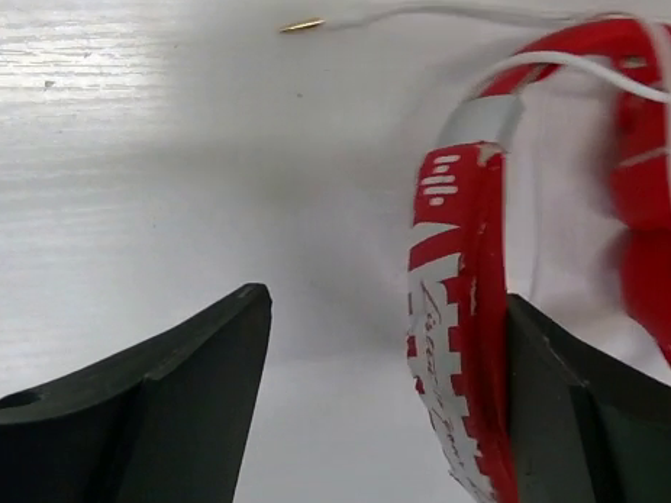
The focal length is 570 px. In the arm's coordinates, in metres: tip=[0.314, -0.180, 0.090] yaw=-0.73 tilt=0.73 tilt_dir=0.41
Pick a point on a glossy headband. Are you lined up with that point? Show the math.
Glossy headband: pixel (452, 319)
Going straight down, the gripper lands at: (322, 242)
Offset right in the image ~ 0.010 m
Offset up in the image ~ 0.002 m
Image right, in the arm's axes = (cos(yaw), sin(yaw)) = (cos(-0.73), sin(-0.73)) = (0.745, -0.667)
Image up, in the arm's axes = (-sin(yaw), cos(yaw)) = (0.667, 0.745)
Move = offset right * image right + offset up * image up = 0.010 * (0.745, -0.667) + 0.002 * (0.667, 0.745) = (0.009, -0.005) m
Target = tip + move = (0.314, -0.180) + (0.009, -0.005) = (0.323, -0.185) m
Distance to move = sqrt(0.009**2 + (-0.005)**2) = 0.010 m
Lined up (within 0.02 m)? 0.010 < 0.02, so yes
